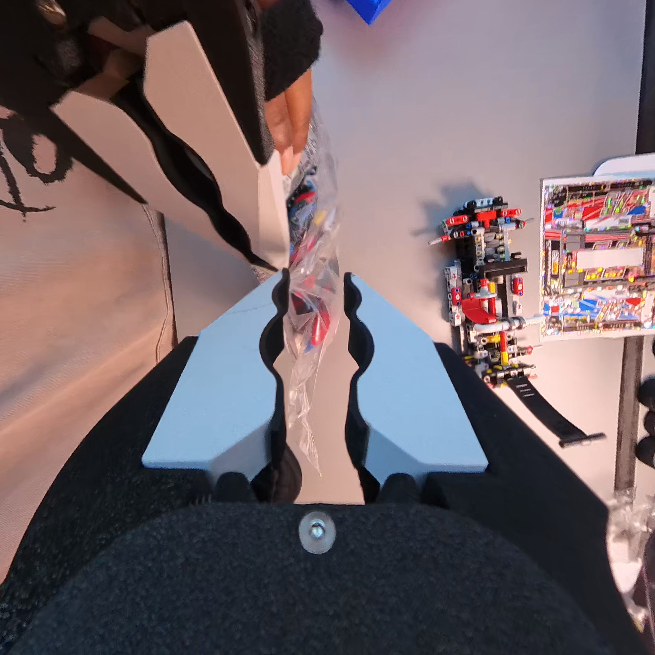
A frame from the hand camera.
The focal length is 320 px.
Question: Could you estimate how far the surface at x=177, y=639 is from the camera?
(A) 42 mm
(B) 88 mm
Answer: A

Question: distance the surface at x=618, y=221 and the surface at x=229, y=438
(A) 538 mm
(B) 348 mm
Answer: A

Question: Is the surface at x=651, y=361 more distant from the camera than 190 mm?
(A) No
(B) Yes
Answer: B

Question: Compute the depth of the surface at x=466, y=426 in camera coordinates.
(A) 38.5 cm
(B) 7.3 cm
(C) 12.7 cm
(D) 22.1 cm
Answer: B

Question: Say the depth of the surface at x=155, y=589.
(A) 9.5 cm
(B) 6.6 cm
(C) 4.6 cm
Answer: C

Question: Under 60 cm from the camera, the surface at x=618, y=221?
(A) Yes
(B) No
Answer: A

